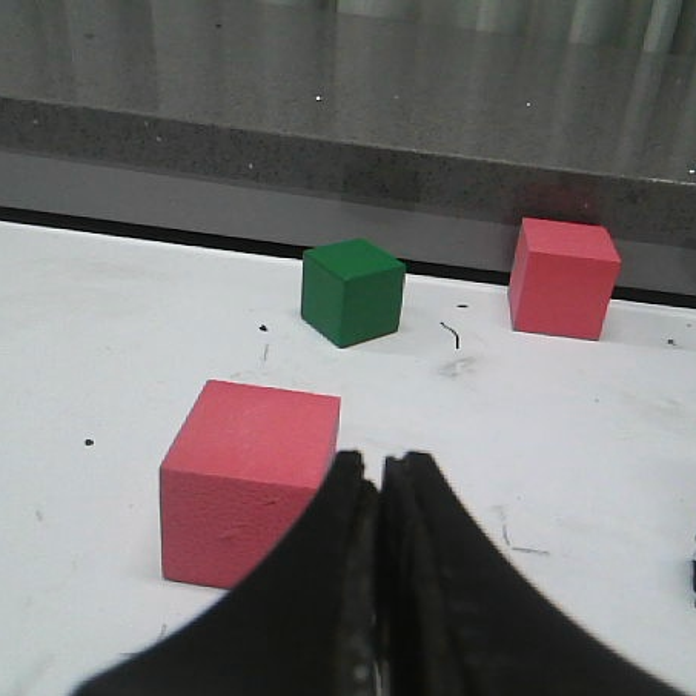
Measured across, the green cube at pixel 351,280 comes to 6.4 cm.
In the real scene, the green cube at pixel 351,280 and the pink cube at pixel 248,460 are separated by 18.8 cm, point to point.
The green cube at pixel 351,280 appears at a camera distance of 45.0 cm.
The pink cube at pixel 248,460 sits 28.1 cm from the camera.
